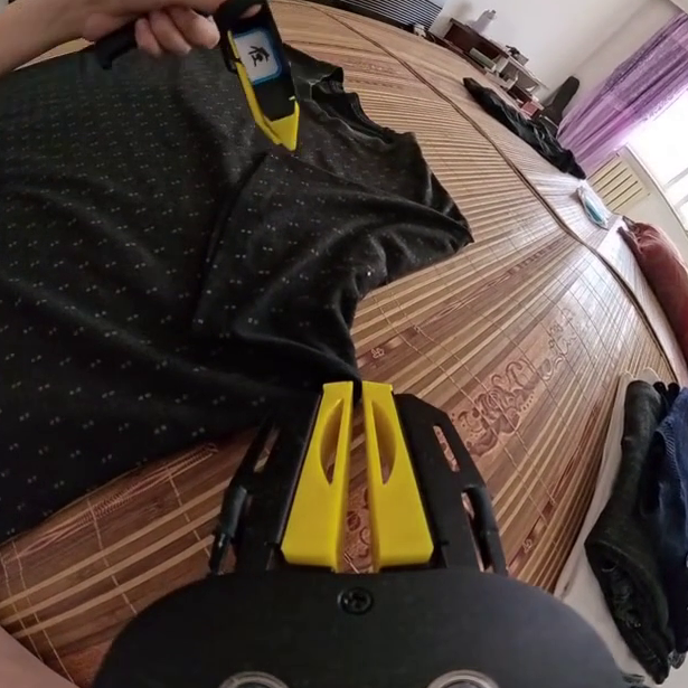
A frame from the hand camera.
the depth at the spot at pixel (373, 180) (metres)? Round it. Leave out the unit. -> 0.35
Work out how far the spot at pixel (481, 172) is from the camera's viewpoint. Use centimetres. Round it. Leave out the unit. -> 50
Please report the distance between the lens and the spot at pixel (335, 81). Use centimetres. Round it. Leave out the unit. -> 43
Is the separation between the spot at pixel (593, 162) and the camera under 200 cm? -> No.
